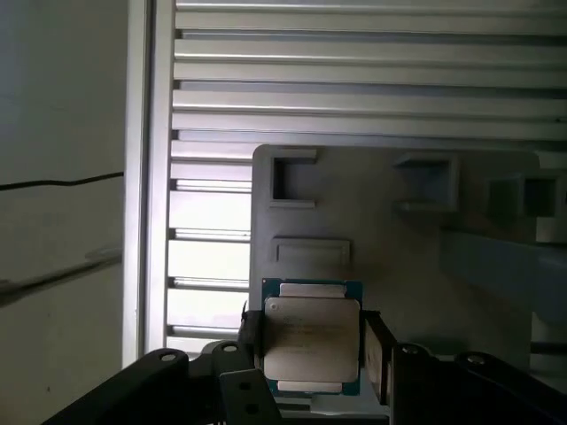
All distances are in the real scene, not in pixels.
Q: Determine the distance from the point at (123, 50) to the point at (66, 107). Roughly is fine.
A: 27 centimetres
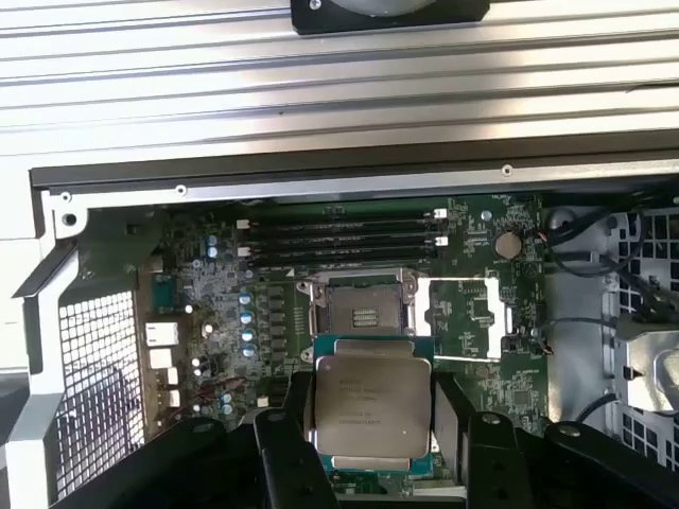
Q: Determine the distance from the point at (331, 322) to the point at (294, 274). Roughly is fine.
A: 5 centimetres
